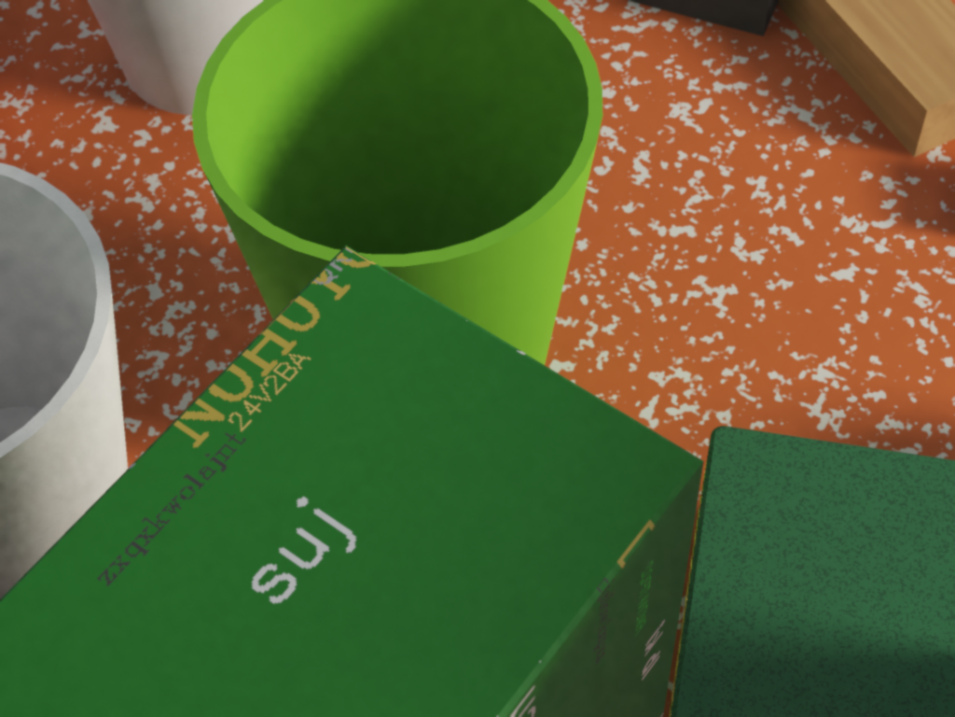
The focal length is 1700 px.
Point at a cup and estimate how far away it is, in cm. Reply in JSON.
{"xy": [407, 148], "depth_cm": 42.2}
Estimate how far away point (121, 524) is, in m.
0.243
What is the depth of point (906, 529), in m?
0.370
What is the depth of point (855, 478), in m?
0.377
